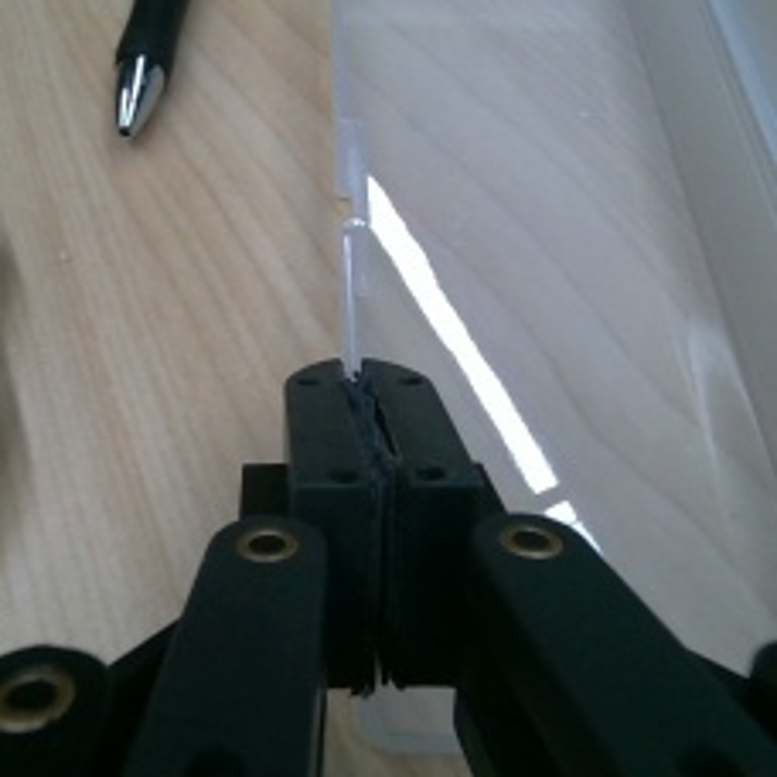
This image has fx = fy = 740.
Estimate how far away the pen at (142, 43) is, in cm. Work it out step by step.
True span ≈ 1.1 cm
Opposite edges: (119, 38), (172, 51)
Apparent span = √((172 - 119)² + (51 - 38)²) = 55 px
Distance = focal length × true span / apparent span = 740 × 1.1 / 55 = 14.8 cm
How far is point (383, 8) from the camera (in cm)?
16.8
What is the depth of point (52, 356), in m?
0.126
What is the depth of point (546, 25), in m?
0.165
